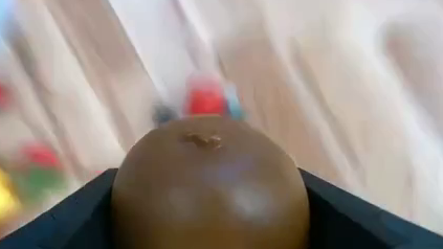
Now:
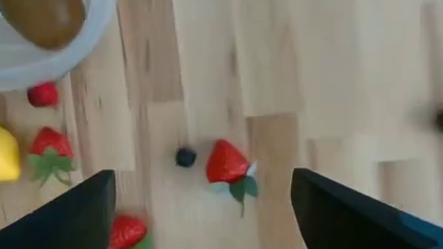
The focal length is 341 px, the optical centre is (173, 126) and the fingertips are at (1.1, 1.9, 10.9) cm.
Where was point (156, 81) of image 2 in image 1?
[108, 53]
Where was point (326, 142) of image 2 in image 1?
[307, 32]
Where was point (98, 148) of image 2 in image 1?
[84, 150]
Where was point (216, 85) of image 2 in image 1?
[166, 30]
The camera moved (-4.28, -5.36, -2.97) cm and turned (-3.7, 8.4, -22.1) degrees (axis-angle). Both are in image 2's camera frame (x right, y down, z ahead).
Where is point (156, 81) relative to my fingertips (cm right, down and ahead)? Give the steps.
Same point in image 1: (108, 53)
Lens distortion: small
Corrected for the turn = (108, 53) rotated by (3.7, -8.4, 22.1) degrees = (93, -3)
Disparity in y = -3 - 81 = -84 px
Pixels from centre = -3 - 126 = -129 px
Depth = (focal length × move down - pixels from centre × move ahead) / disparity = (341 × (-5.36) - (-129) × (-2.97)) / (-84) = (-1827.76 - 383.13) / (-84) = -2210.89 / (-84) = 26.3 cm
Right of the camera = (x - centre x) × depth / focal length = (156 - 173) × 26.3 / 341 = -1.3 cm
Down from the camera = (y - centre y) × depth / focal length = (81 - 126) × 26.3 / 341 = -3.5 cm
From the fingertips = (right, down, depth) - fingertips = (-1.3, -3.5, 26.3) - (1.1, 1.9, 10.9) = (-2.4, -5.4, 15.4) cm
Is that point where the fingertips would close? no
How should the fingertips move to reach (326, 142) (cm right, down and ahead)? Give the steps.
Same point in image 1: (307, 32)
Lens distortion: small
Corrected for the turn = (307, 32) rotated by (3.7, -8.4, 22.1) degrees = (283, 60)
Disparity in y = 60 - 142 = -82 px
Pixels from centre = 60 - 126 = -66 px
Depth = (focal length × move down - pixels from centre × move ahead) / disparity = (341 × (-5.36) - (-66) × (-2.97)) / (-82) = (-1827.76 - 196.02) / (-82) = -2023.78 / (-82) = 24.7 cm
Right of the camera = (x - centre x) × depth / focal length = (326 - 173) × 24.7 / 341 = 11.1 cm
Down from the camera = (y - centre y) × depth / focal length = (142 - 126) × 24.7 / 341 = 1.2 cm
From the fingertips = (right, down, depth) - fingertips = (11.1, 1.2, 24.7) - (1.1, 1.9, 10.9) = (10.0, -0.7, 13.8) cm
Is that point where the fingertips would close? no
